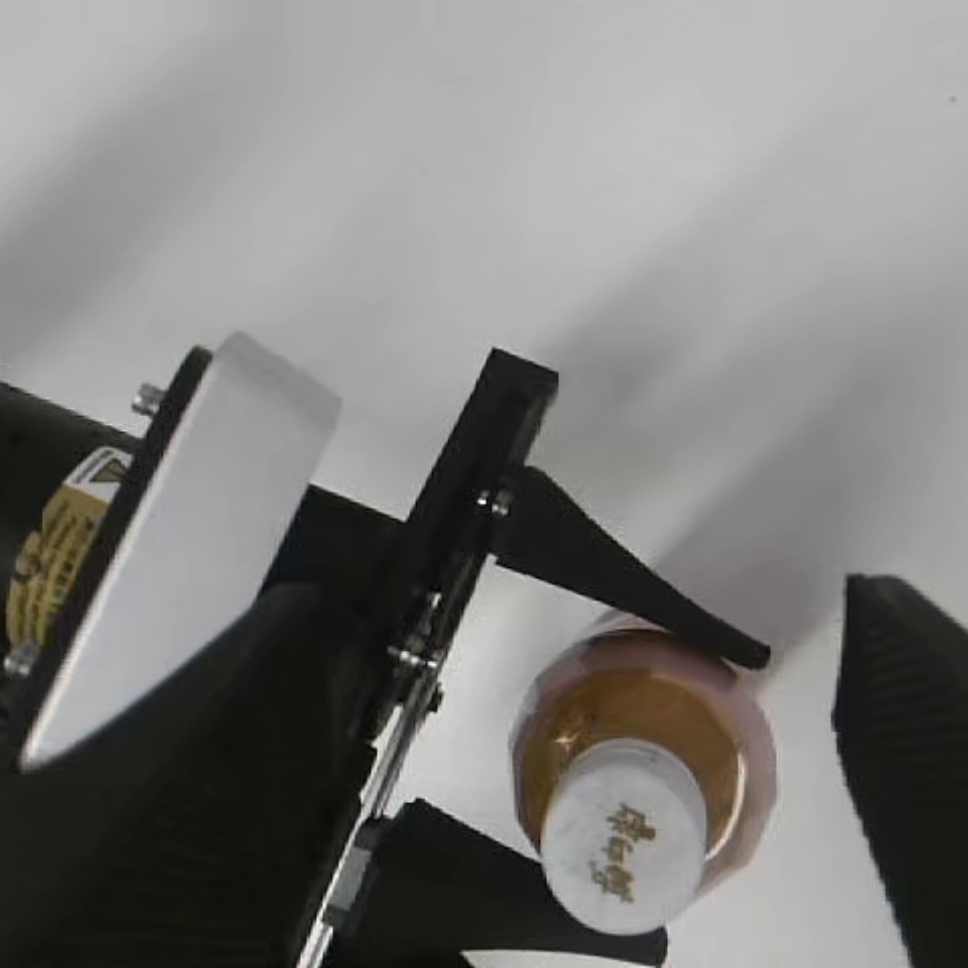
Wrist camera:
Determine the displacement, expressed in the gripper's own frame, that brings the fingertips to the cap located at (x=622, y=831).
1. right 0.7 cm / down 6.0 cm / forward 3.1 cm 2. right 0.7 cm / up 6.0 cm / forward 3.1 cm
1.
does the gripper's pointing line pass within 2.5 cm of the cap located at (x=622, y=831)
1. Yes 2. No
2.
